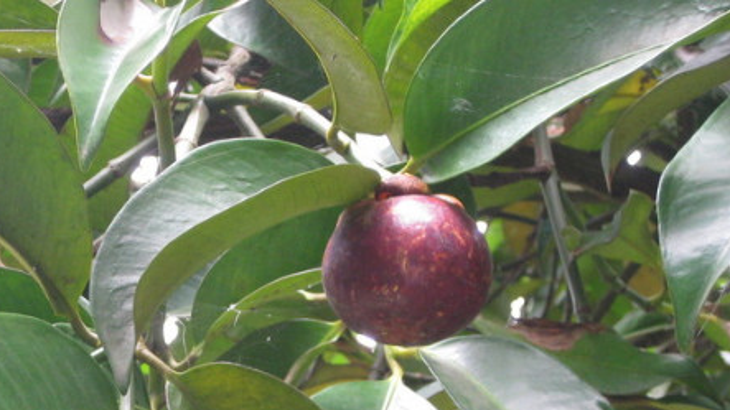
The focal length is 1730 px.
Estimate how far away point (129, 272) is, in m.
0.609
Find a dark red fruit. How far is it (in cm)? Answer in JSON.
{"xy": [406, 265], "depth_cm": 62.5}
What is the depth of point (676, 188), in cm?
64.8
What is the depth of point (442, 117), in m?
0.676
